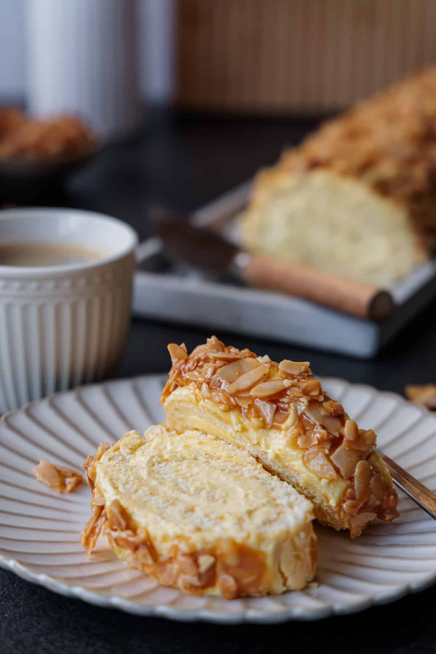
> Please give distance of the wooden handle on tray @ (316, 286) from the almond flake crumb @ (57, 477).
235 mm
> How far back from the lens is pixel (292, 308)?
692 mm
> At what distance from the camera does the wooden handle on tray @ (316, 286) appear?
692 mm
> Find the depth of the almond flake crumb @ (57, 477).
503 mm
